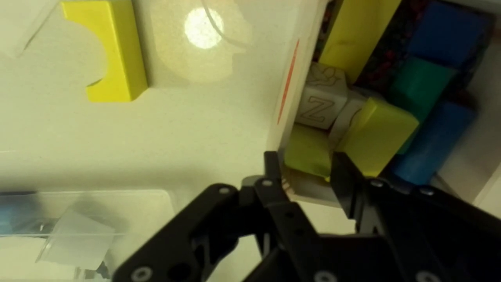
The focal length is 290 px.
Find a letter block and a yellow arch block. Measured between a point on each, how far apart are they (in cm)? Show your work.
Letter block: at (323, 96), depth ≈ 16.6 cm
Yellow arch block: at (127, 59), depth ≈ 18.2 cm
Offset across the image ≈ 12.3 cm
Depth offset = 18.2 − 16.6 = 1.6 cm
Total distance = √(offset across the image² + depth offset²) = √(12.3² + 1.6²) = 12.4 cm
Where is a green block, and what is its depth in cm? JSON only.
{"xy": [420, 86], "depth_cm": 17.0}
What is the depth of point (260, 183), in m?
0.126
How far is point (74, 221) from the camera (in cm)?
24.2
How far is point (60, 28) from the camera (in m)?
0.197
